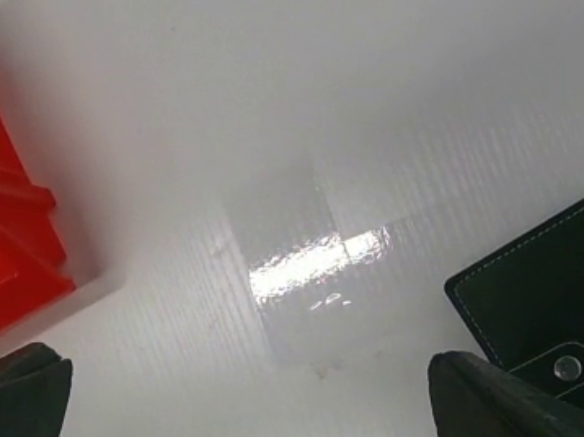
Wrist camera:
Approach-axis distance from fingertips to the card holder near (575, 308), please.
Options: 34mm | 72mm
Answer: 72mm
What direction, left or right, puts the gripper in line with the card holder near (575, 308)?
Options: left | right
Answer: right
